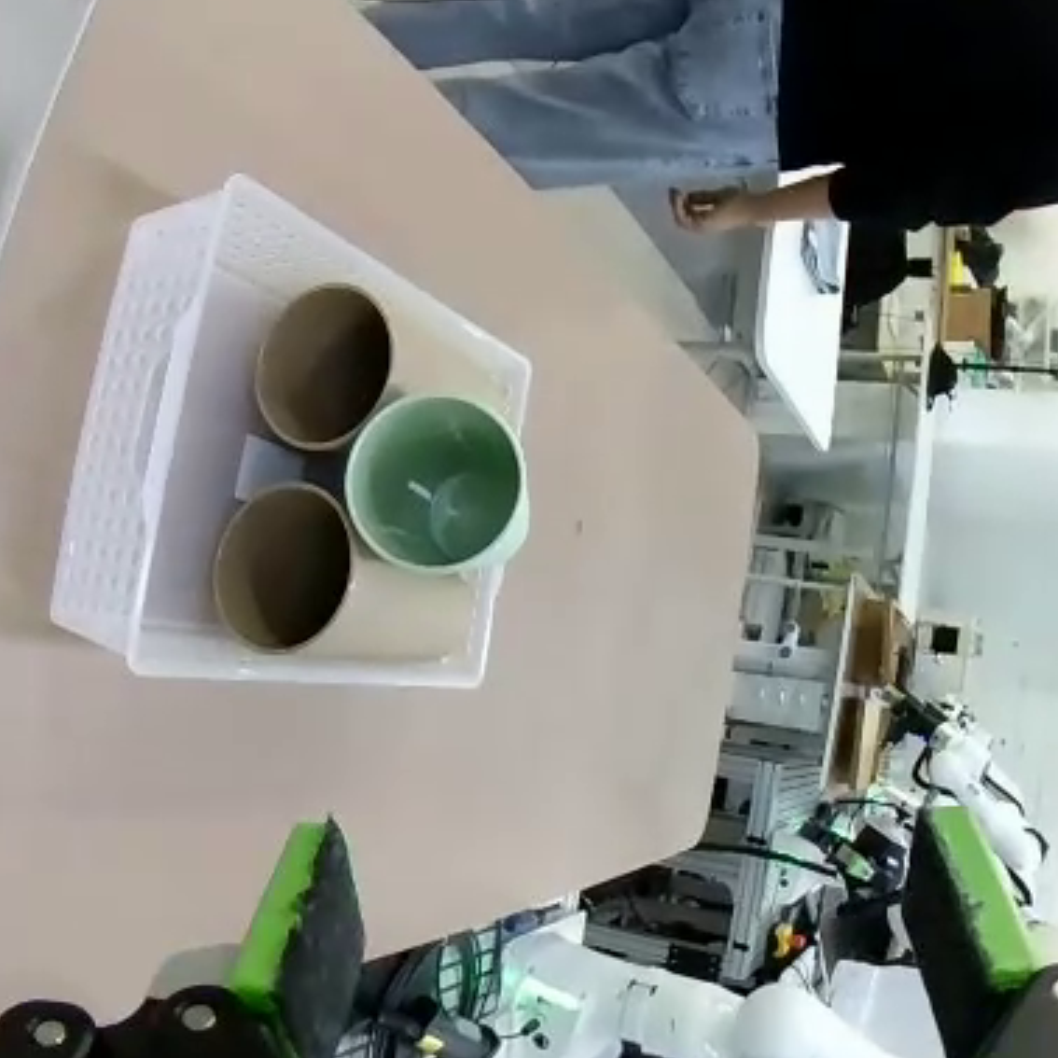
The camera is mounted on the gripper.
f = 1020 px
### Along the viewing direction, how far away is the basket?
41.0 centimetres

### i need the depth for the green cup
52.1 centimetres

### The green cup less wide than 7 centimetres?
no

